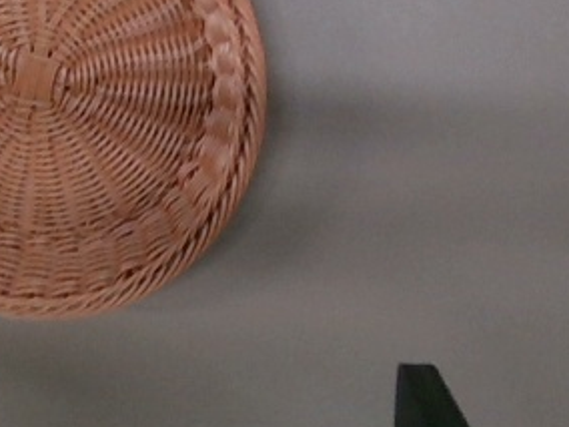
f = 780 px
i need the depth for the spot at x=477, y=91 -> 48.4 cm
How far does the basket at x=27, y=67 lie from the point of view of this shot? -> 48.2 cm
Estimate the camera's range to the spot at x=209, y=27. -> 46.1 cm
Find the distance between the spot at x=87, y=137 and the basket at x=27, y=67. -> 5.9 cm
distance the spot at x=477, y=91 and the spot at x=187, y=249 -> 20.3 cm
